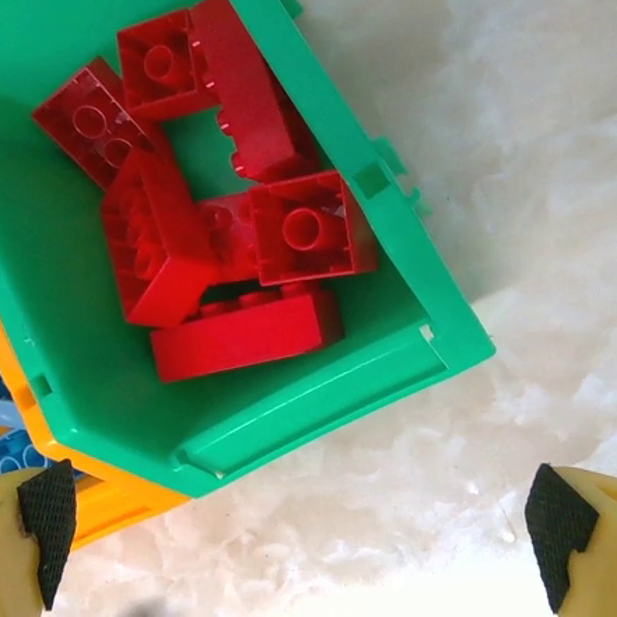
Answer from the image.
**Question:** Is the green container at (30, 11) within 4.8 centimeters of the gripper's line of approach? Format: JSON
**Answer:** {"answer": false}

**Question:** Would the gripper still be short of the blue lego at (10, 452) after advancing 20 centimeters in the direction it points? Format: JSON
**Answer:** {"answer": false}

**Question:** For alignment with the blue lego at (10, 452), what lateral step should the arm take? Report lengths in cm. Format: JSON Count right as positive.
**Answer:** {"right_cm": -12.6}

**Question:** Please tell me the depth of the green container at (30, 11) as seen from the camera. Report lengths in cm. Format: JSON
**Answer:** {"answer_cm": 17.8}

